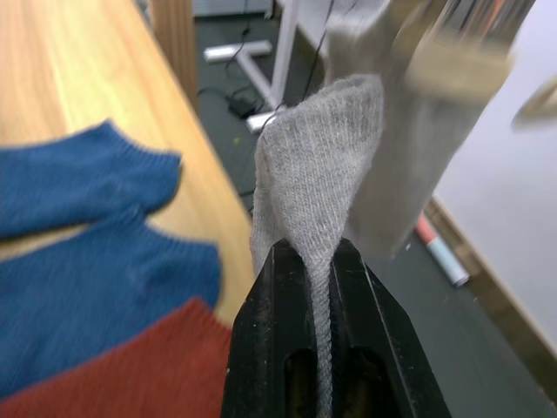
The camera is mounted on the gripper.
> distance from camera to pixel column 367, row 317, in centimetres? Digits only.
6.1
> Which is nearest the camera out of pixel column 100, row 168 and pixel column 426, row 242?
pixel column 100, row 168
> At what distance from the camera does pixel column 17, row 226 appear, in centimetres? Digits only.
20.9
